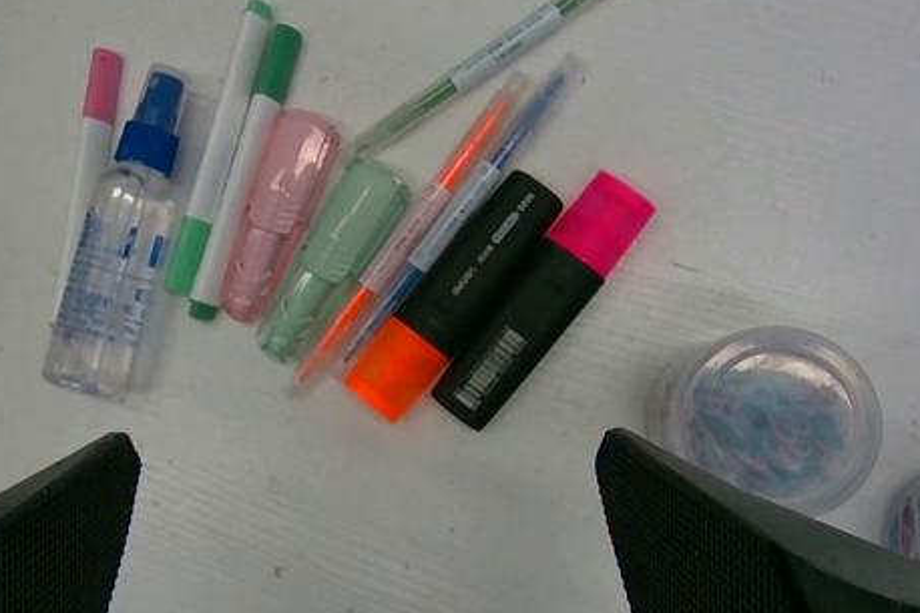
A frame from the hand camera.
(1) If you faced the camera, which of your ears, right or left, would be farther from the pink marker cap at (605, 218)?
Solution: right
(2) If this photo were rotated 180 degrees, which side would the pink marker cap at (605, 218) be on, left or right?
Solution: left
